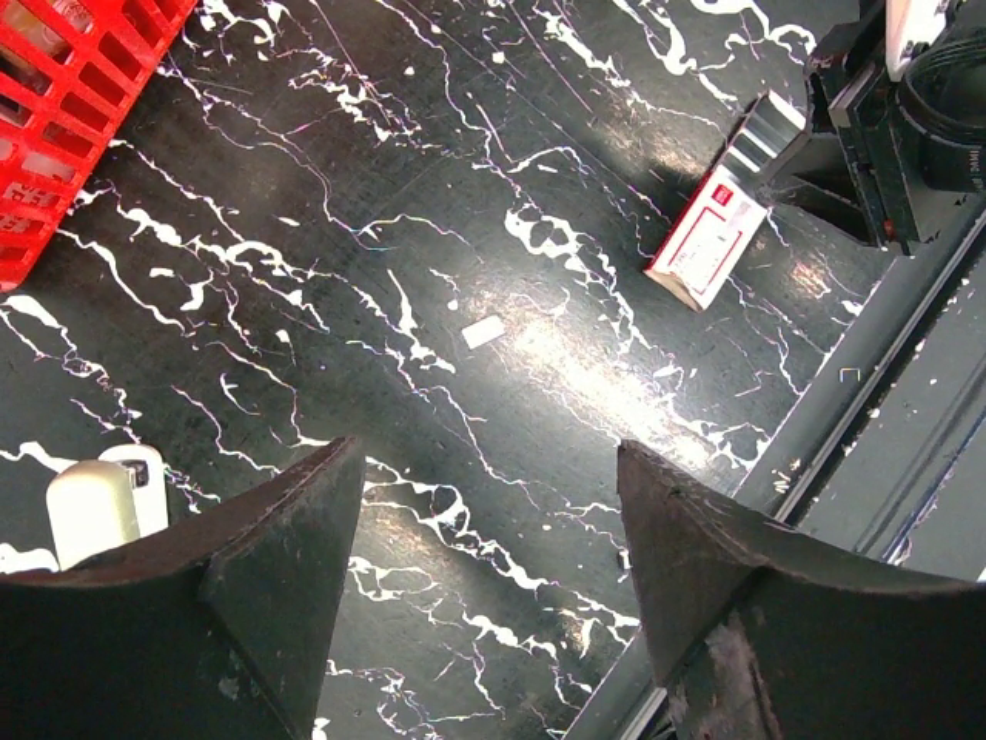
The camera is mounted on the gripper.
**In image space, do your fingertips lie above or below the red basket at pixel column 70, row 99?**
In the picture, the fingertips are below the red basket at pixel column 70, row 99.

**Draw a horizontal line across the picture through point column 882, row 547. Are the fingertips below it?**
No.

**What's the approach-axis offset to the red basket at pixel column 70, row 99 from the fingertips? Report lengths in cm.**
About 16cm, forward only.

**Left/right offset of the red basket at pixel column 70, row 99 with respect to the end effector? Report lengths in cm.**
18cm left, more or less.

